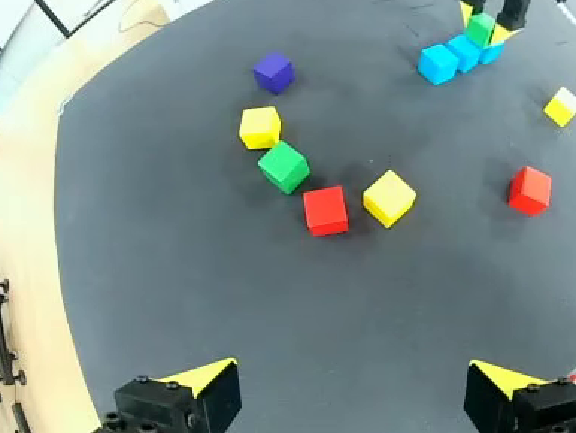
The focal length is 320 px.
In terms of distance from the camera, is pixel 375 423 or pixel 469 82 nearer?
pixel 375 423

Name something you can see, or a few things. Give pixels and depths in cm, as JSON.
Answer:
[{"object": "red cube", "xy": [326, 209], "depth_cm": 24.1}]

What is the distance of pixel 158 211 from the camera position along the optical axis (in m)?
0.315

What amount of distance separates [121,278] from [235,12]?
0.398 metres

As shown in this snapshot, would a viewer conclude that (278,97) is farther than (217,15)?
No

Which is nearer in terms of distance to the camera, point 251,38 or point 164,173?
point 164,173

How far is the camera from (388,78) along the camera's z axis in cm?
30.7

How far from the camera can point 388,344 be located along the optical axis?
22.5 centimetres

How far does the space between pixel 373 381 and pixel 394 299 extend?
0.229ft

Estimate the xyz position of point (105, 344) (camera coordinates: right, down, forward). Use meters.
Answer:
(-0.211, 0.130, 0.286)

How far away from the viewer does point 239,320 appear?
0.260m

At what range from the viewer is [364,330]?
0.233m

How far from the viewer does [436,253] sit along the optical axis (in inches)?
9.39

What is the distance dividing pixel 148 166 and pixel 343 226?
23.8 centimetres

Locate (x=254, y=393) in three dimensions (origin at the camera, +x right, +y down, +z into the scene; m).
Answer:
(-0.035, 0.148, 0.237)

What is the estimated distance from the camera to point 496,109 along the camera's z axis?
10.60 inches

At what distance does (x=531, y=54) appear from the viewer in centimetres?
28.6

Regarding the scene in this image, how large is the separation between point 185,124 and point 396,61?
0.818 feet
